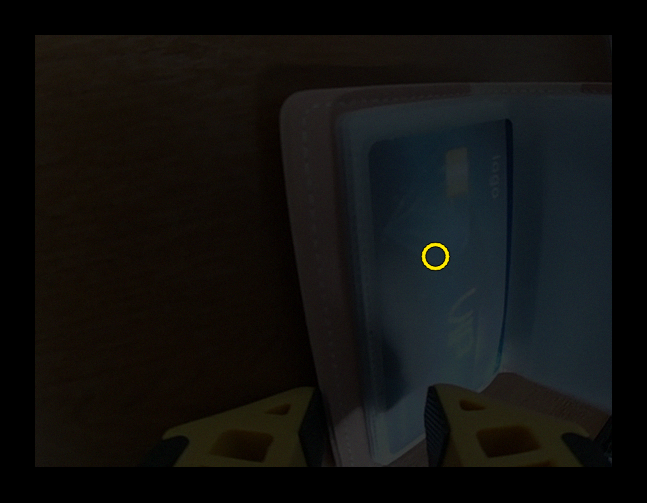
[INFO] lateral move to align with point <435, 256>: right: 1cm
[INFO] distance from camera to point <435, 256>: 9cm
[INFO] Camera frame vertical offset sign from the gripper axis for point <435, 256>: up
